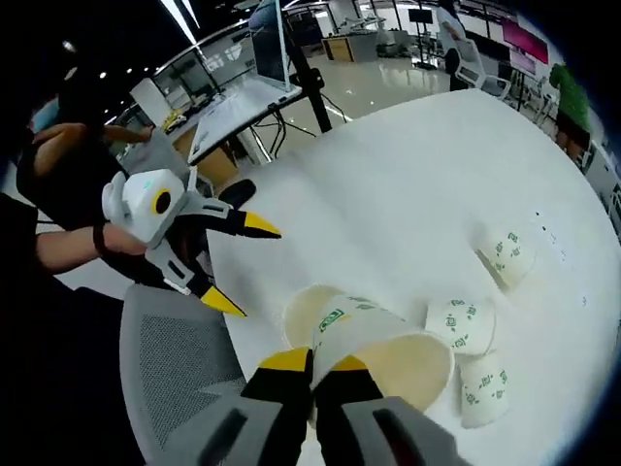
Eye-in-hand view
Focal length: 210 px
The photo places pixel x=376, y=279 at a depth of 26 cm.
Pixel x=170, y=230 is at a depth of 19 cm.
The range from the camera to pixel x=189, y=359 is 23 cm.
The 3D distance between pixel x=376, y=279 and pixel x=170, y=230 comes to 27 cm.
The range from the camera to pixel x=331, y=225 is 32 cm.
